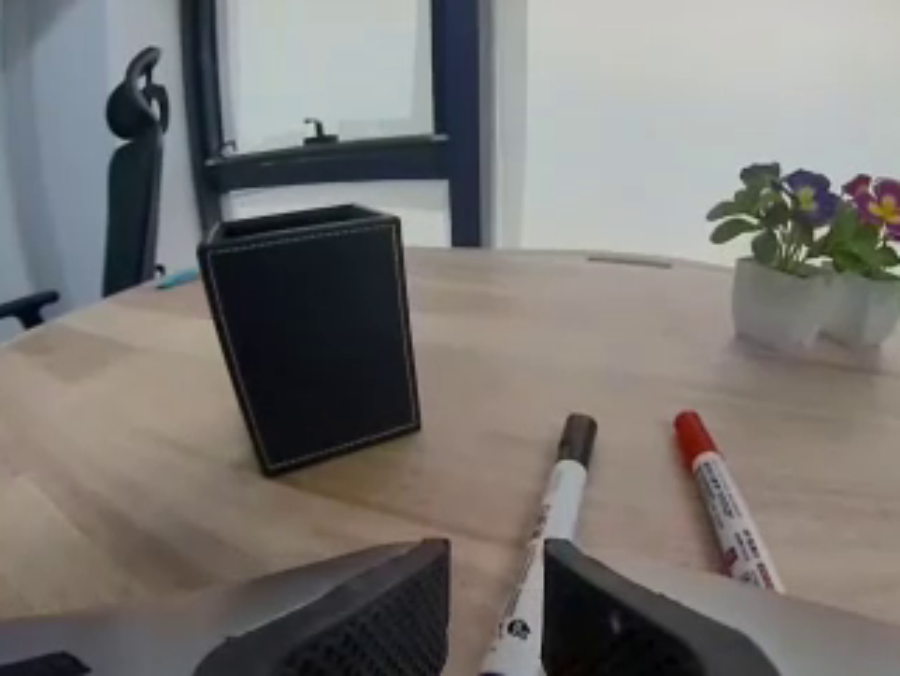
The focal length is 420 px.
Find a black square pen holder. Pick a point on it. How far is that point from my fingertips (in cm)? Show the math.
Where the fingertips would meet: at (461, 538), depth ≈ 10.7 cm
Black square pen holder: at (307, 295), depth ≈ 17.3 cm
Ahead = object depth - fingertip depth = 17.3 - 10.7 = 6.6 cm
Right of the fingertips ≈ -7.1 cm
Down from the fingertips ≈ -7.2 cm
Distance = √(ahead² + right² + down²) = √(6.6² + (-7.1)² + (-7.2)²) = 12.1 cm
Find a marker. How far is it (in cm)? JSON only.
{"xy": [511, 663], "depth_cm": 10.3}
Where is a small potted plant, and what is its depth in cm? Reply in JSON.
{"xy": [780, 214], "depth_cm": 26.6}
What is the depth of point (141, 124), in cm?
69.0
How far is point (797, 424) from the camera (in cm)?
22.2
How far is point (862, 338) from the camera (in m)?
0.302
